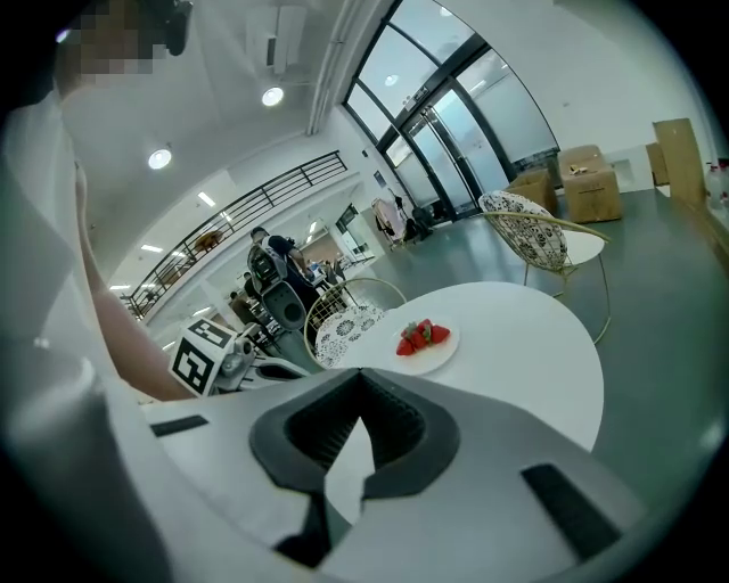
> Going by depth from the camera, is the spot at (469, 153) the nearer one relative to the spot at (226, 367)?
no
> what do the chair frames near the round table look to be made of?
gold-coloured metal
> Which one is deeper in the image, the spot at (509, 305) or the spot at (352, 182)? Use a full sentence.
Looking at the spot at (352, 182) and the spot at (509, 305), the one further back is the spot at (352, 182).
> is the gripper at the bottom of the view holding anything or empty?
The gripper is empty.
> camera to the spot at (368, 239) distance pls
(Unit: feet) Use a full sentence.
The spot at (368, 239) appears at a camera distance of 15.7 ft.
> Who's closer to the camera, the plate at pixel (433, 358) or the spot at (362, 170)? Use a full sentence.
Between the spot at (362, 170) and the plate at pixel (433, 358), the nearer to the camera turns out to be the plate at pixel (433, 358).
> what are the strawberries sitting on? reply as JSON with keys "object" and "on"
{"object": "strawberries", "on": "white plate"}
